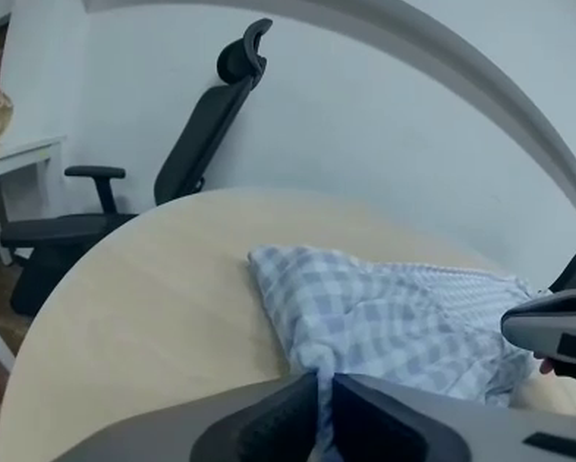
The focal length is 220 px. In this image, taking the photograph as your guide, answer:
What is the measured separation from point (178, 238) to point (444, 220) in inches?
46.99

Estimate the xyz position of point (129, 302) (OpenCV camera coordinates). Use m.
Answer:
(-0.112, 0.046, 0.137)

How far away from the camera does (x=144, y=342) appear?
114 mm

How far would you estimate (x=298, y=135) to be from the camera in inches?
34.16

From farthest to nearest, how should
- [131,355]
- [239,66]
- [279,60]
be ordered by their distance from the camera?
[279,60]
[239,66]
[131,355]

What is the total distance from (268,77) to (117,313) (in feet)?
3.01

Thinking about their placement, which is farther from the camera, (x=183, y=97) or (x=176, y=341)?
(x=183, y=97)

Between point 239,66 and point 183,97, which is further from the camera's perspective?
point 183,97

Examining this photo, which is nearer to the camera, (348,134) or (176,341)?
(176,341)

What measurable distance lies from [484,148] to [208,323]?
1.33 metres

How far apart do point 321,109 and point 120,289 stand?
0.89 meters

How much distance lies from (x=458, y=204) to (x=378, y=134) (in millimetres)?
566

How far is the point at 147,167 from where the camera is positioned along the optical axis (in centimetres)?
89.4

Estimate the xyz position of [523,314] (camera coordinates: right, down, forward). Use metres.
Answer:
(0.207, 0.067, 0.121)

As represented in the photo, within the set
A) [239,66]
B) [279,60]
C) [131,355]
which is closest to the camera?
[131,355]

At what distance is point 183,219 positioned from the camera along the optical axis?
285 mm

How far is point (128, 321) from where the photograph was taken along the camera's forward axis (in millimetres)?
123

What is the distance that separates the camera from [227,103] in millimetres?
462

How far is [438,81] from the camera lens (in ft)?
2.46

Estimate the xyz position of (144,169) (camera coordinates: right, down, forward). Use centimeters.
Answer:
(-61.7, -27.5, 89.5)

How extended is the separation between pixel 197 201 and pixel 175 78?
759 millimetres

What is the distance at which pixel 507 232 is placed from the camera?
99.7 cm

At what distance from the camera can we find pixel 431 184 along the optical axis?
0.92m
